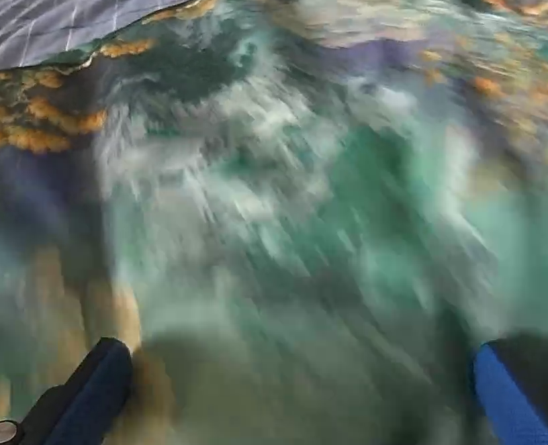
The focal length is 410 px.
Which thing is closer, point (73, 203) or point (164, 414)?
point (164, 414)

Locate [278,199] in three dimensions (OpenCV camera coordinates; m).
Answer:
(0.001, -0.008, 0.134)

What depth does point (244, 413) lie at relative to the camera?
97 mm

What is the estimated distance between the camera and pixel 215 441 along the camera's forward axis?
93 mm

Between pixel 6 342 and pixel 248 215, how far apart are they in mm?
87

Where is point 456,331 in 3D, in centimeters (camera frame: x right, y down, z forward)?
(5.2, 3.1, 10.8)

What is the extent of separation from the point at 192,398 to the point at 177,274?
3.7 cm

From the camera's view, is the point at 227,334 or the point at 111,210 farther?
the point at 111,210

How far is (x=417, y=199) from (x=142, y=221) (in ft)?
0.302

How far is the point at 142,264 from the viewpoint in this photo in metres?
0.125

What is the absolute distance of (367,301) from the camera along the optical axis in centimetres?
11.3

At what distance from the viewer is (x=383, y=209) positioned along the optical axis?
131 mm

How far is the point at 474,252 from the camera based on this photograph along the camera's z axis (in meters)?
0.120

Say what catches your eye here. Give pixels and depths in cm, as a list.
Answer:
- big green cloth (277, 211): 13.1 cm

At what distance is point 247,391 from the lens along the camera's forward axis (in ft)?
0.328

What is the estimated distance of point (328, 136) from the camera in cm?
14.9

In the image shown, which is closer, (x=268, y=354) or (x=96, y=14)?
(x=268, y=354)

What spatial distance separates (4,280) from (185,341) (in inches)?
2.55
